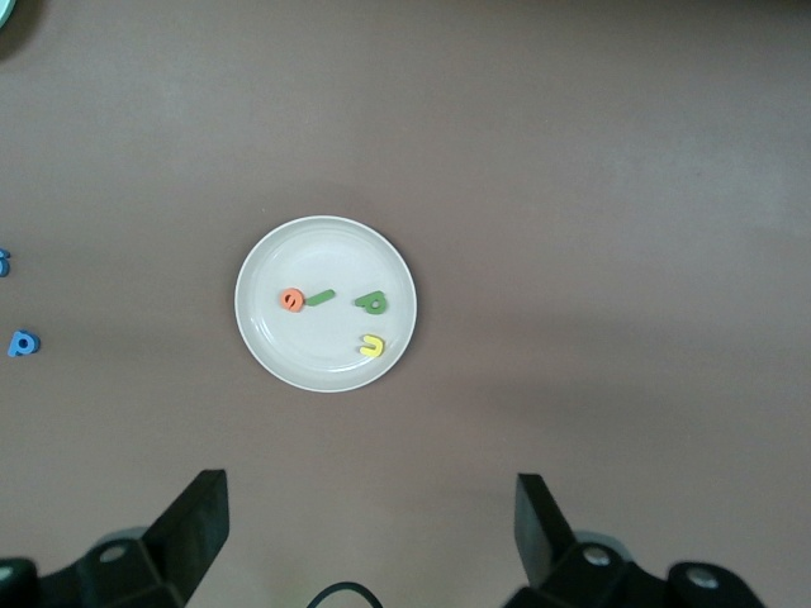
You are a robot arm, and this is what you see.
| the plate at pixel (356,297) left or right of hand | left |
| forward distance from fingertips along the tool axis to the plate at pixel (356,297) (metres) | 0.397 |
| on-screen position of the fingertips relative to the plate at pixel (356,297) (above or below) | below |
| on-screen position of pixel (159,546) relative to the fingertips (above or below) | below |
